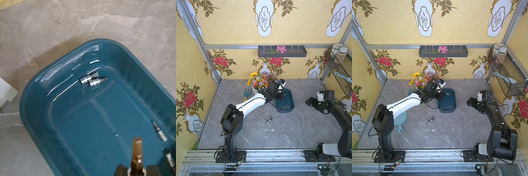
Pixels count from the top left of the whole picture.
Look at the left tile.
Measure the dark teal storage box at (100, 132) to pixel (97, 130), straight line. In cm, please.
~0.6 cm.
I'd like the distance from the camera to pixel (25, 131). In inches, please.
~11.5 in.
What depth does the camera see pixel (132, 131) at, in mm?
~269 mm.
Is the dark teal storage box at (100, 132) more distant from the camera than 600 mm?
No.
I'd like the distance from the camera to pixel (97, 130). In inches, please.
~10.9 in.
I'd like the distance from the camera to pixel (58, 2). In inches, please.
~14.9 in.
